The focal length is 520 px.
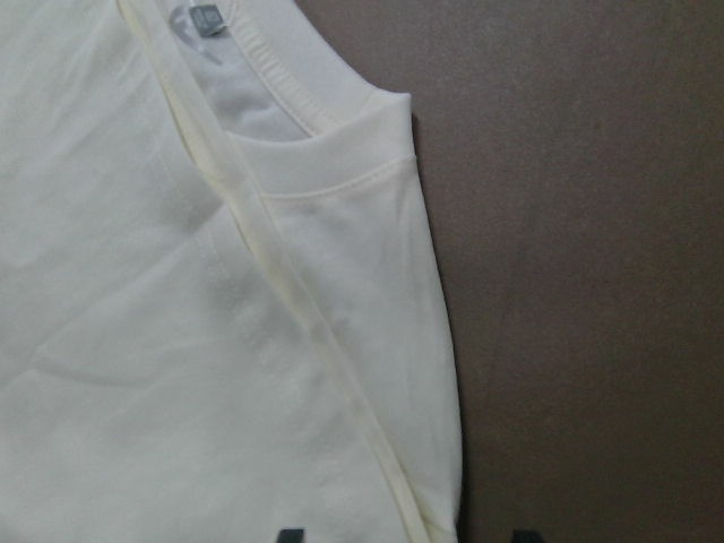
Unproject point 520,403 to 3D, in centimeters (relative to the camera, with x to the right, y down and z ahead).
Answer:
(4.7, 4.0, 15.5)

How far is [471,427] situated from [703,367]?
0.215ft

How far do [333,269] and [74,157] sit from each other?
132 millimetres

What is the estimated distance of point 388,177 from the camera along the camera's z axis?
0.177 m

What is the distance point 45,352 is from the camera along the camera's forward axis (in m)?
0.215

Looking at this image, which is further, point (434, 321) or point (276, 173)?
point (276, 173)

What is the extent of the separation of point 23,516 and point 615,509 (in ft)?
0.707

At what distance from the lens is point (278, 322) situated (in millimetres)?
184

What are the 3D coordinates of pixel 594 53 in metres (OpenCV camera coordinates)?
(0.073, -0.068, 0.165)

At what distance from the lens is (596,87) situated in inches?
6.40

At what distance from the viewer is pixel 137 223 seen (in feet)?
0.682

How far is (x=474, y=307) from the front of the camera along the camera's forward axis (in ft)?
0.539

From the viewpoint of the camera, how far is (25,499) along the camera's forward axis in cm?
20.7

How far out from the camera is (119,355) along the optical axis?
20.3cm

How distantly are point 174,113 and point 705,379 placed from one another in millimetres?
203

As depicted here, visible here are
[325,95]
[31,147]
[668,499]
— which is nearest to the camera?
[668,499]

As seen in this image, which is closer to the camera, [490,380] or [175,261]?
[490,380]

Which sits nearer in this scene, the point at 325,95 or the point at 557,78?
the point at 557,78

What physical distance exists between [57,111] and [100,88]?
0.084 ft

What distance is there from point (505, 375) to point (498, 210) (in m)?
0.051

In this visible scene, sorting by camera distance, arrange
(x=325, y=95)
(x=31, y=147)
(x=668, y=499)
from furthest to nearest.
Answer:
(x=31, y=147)
(x=325, y=95)
(x=668, y=499)

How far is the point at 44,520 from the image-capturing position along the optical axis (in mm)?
202

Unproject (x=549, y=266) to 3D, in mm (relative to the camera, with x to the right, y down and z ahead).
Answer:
(56, -1, 159)
